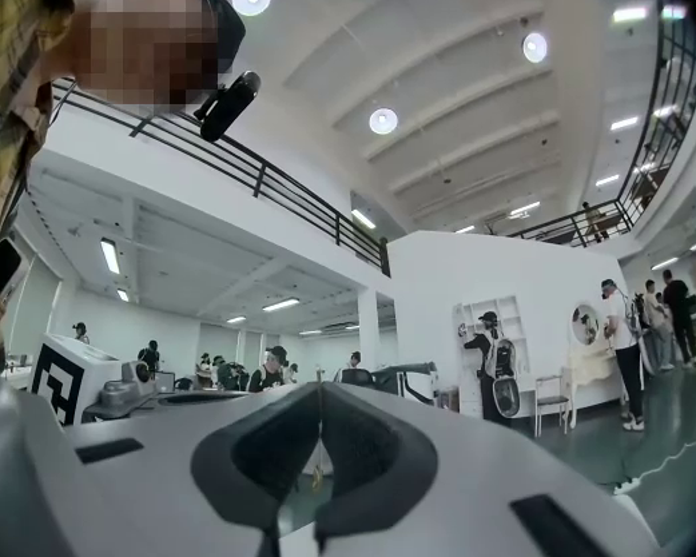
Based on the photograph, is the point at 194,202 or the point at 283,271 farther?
the point at 283,271

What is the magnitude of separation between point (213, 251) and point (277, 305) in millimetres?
1690

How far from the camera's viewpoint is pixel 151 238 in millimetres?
1879

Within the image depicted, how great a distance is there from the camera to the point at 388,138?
4.198 meters

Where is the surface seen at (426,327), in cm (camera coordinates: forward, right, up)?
(313.5, 128.4, -79.0)

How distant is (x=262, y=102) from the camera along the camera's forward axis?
263.9cm

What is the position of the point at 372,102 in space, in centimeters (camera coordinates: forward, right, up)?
(349.6, 59.9, 371.7)

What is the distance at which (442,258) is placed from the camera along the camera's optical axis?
3354 millimetres

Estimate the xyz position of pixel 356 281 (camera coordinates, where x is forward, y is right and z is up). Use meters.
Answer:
(2.942, 0.118, -0.039)

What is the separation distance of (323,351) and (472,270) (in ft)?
15.711

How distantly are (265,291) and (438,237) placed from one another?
3435mm

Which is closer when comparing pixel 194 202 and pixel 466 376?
pixel 194 202

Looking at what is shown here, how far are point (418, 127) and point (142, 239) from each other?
5534 mm

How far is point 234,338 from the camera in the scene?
520.4 cm

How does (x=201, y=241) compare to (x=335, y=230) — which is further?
(x=335, y=230)

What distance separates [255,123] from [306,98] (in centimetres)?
174.6

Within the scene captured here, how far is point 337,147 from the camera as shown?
3.933 m

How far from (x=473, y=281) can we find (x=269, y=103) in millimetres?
4545

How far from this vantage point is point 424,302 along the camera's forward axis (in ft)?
10.874

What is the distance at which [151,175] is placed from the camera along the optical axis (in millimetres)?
1076

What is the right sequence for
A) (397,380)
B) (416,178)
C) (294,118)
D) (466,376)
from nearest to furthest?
1. (397,380)
2. (466,376)
3. (294,118)
4. (416,178)

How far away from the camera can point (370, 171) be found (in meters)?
4.876

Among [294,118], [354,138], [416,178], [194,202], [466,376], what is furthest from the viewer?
[416,178]
